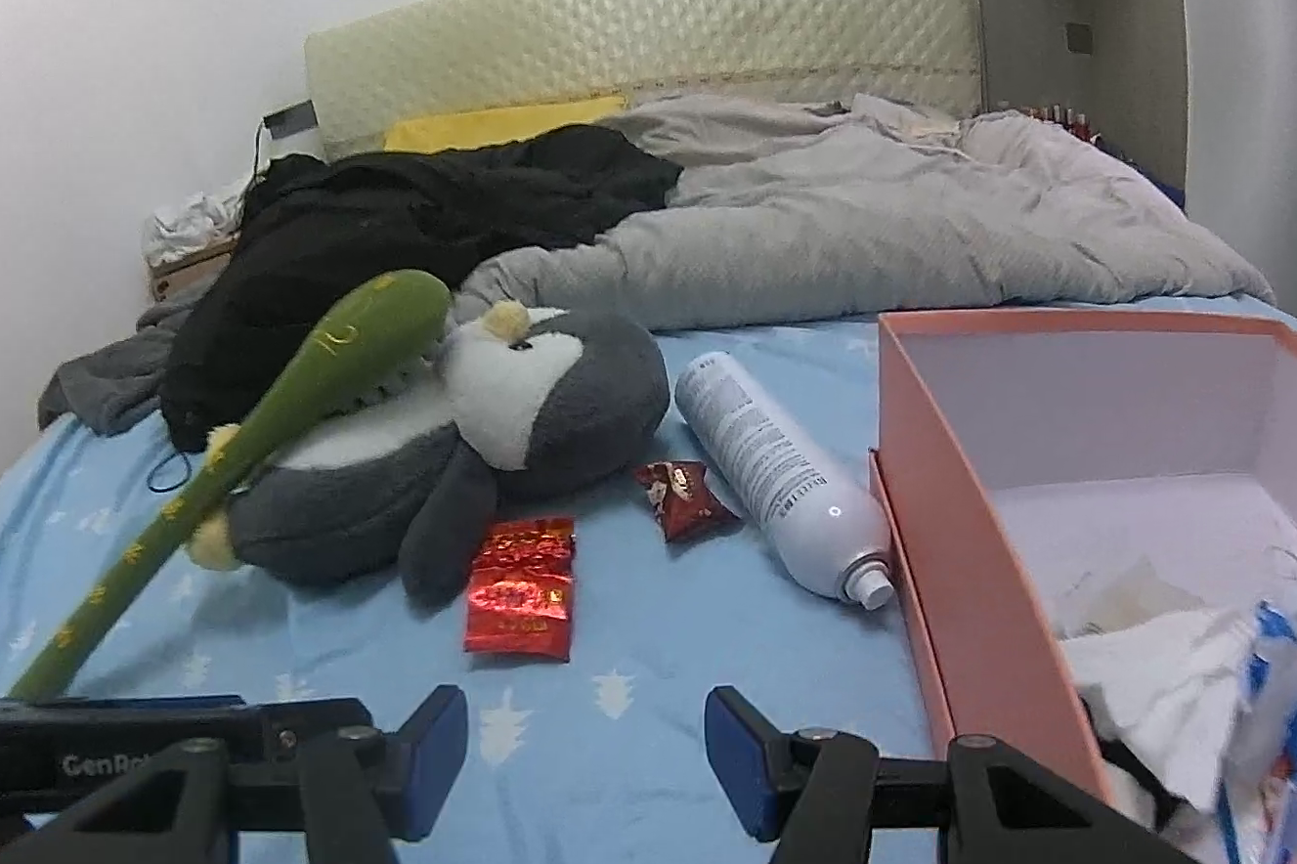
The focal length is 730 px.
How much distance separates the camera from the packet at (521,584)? Close to 39.7 centimeters.
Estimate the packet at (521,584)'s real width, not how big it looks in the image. I'd estimate 5.9 centimeters.
